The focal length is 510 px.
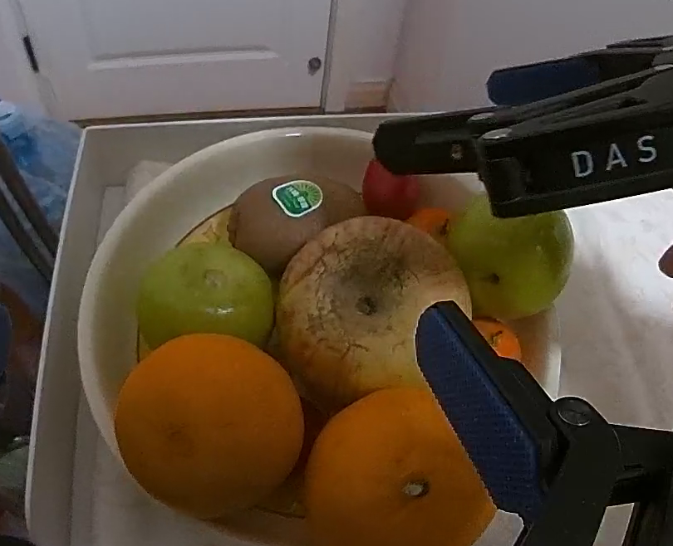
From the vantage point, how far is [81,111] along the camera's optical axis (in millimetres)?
1191

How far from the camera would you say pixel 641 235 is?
0.951 ft

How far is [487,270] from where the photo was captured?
0.19 metres

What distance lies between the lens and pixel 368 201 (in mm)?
237

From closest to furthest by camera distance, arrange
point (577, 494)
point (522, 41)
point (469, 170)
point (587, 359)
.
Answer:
point (577, 494)
point (469, 170)
point (587, 359)
point (522, 41)

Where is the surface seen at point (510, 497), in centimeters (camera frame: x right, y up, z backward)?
(3.3, -4.1, -8.3)

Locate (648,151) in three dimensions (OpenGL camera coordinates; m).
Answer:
(0.074, 0.022, -0.101)

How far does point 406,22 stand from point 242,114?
1.664 ft

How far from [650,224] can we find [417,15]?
3.205ft

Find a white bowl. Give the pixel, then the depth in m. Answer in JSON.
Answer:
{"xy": [95, 309], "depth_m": 0.181}

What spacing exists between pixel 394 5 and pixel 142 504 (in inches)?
47.77

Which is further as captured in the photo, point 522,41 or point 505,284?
point 522,41

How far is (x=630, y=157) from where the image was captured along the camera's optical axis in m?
0.10

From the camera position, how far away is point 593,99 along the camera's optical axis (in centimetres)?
12.5

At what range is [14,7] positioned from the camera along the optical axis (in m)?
0.87

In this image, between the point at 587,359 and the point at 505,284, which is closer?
the point at 505,284

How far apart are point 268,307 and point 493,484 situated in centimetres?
11.6

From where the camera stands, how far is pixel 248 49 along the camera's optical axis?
115.0 centimetres
